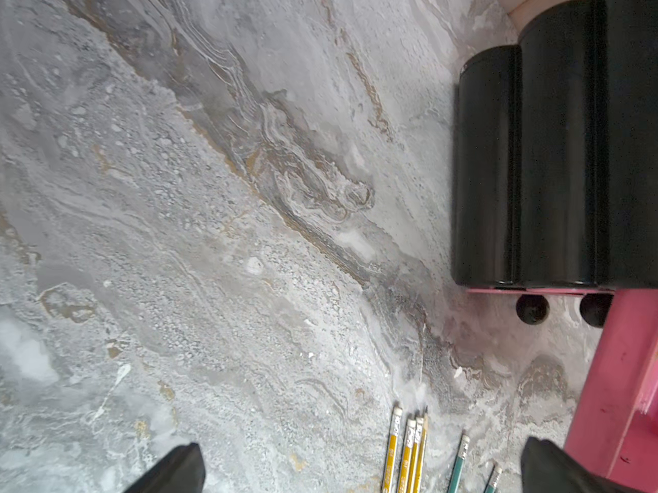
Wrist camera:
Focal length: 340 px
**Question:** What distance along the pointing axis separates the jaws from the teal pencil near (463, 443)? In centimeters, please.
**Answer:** 14.9cm

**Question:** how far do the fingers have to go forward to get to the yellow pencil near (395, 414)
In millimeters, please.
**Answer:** 130mm

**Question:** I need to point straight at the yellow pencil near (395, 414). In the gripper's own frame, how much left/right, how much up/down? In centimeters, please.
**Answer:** 2.8cm right and 13.7cm down

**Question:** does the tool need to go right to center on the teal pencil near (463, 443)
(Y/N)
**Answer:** Y

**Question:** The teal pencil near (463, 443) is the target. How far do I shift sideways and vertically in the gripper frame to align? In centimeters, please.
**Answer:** 9.5cm right and 19.7cm down

